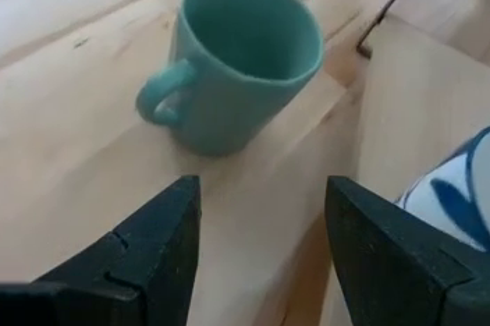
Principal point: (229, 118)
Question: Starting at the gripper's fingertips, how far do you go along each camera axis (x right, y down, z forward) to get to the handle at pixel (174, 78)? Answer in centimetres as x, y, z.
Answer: [-3.9, -4.0, 13.0]

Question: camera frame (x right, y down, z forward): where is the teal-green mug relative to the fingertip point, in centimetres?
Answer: [0.4, -7.1, 21.0]

